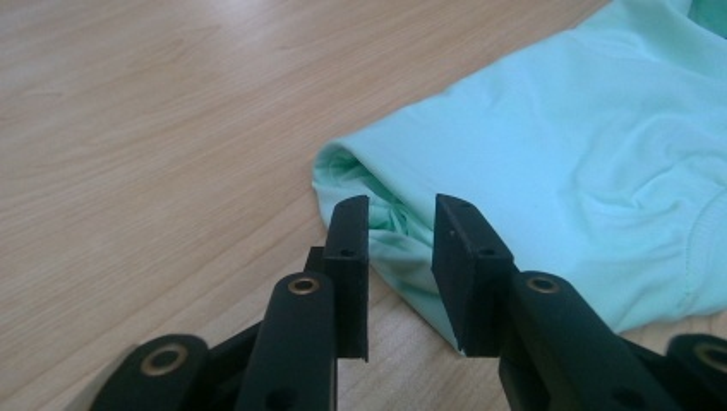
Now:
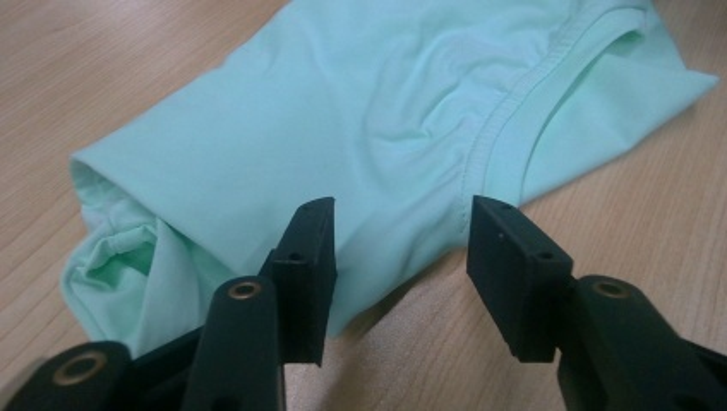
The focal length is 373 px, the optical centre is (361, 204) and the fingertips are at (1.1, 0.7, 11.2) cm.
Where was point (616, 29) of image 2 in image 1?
out of view
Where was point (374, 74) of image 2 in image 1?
[587, 137]
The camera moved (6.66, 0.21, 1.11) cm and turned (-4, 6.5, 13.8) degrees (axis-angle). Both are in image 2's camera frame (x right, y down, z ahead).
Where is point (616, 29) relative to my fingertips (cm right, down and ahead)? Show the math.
Same point in image 1: out of view, so can't triangulate
Depth ≈ 16.2 cm
Right of the camera ≈ 11.2 cm
Down from the camera ≈ -7.7 cm
From the fingertips = (right, down, depth) − fingertips = (11.2, -7.7, 16.2) − (1.1, 0.7, 11.2) = (10.1, -8.4, 5.0) cm
Between the fingers? no
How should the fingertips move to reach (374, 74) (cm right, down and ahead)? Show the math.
Same point in image 1: (587, 137)
Lens distortion: small
Corrected for the turn = (587, 137) rotated by (4, -6.5, -13.8) degrees = (513, 69)
Disparity in x = 513 − 374 = 139 px
Pixels from centre = 513 − 361 = 152 px
Depth = (focal length × move right − pixels from centre × move ahead) ÷ disparity = (373 × 6.66 − 152 × 1.11) ÷ 139 = (2484.18 − 168.72) ÷ 139 = 2315.46 ÷ 139 = 16.7 cm
Right of the camera = (x − centre x) × depth ÷ focal length = (374 − 361) × 16.7 ÷ 373 = 0.6 cm
Down from the camera = (y − centre y) × depth ÷ focal length = (74 − 204) × 16.7 ÷ 373 = -5.8 cm
From the fingertips = (right, down, depth) − fingertips = (0.6, -5.8, 16.7) − (1.1, 0.7, 11.2) = (-0.5, -6.5, 5.5) cm
Between the fingers? no
